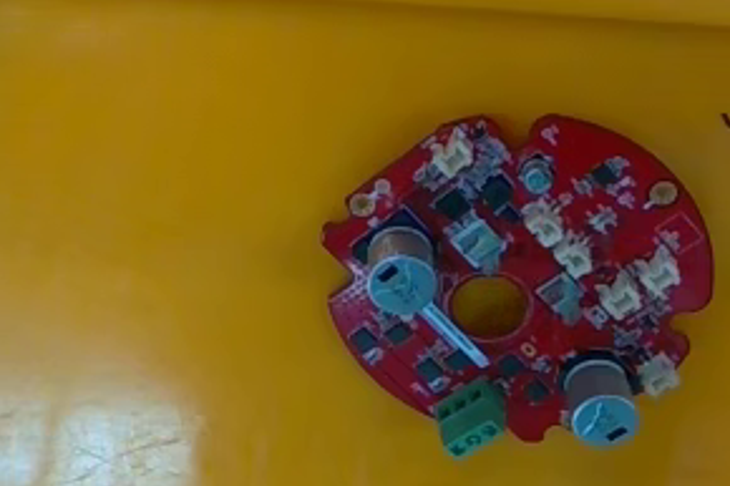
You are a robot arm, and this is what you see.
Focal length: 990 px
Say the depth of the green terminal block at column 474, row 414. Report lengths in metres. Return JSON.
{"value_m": 0.252}
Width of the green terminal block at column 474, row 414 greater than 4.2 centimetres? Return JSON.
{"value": false}
